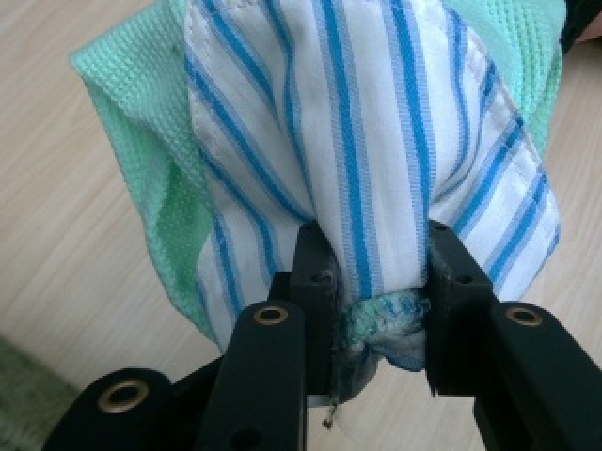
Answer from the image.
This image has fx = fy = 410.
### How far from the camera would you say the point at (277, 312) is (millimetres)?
About 72 millimetres.

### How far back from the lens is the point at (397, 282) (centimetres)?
About 8.5 centimetres.

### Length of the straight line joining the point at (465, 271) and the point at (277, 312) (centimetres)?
About 3.6 centimetres.

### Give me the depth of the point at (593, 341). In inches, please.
About 10.1 inches.

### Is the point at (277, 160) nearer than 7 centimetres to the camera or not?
No.

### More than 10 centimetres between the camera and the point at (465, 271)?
No.

